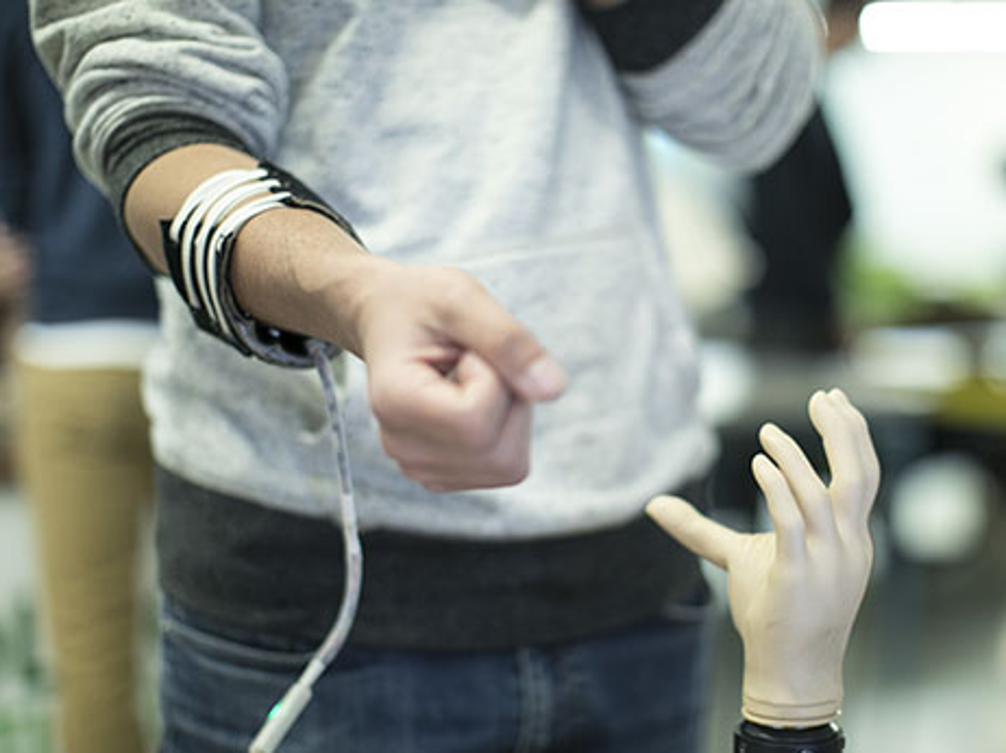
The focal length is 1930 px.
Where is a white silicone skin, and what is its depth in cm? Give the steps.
Location: (795, 564)
Edge pixels: (778, 725), (817, 394)
Apparent span = √((817 − 778)² + (725 − 394)²) = 333 px
Physical span ≈ 17.9 cm
Distance from the camera = focal length × physical span / apparent span = 1930 × 17.9 / 333 = 103.7 cm
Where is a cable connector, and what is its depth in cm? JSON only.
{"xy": [279, 721], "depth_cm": 111.2}
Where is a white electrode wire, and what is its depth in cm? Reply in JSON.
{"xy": [347, 599], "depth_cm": 111.1}
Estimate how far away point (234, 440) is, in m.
1.232
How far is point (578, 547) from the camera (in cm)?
128.3
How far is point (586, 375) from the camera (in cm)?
128.3
